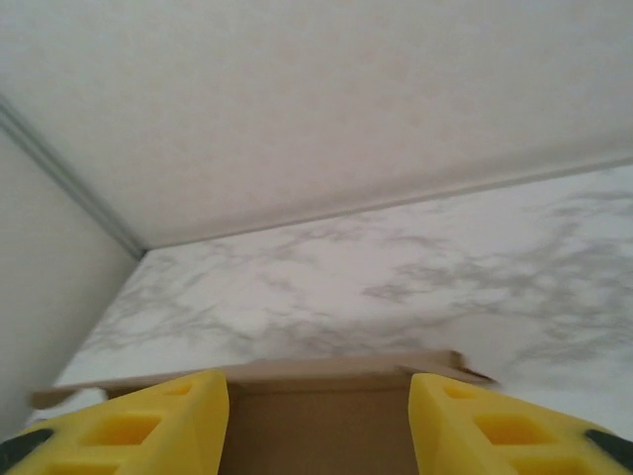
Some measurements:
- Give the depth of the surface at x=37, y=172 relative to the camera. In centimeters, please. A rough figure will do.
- around 75 cm
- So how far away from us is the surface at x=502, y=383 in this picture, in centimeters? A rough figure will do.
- around 36 cm
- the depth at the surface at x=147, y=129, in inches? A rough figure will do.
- around 26 in
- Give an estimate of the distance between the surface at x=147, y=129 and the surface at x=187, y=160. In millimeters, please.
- around 81 mm
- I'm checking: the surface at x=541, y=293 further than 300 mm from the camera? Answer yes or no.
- yes
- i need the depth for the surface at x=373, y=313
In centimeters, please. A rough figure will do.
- around 49 cm
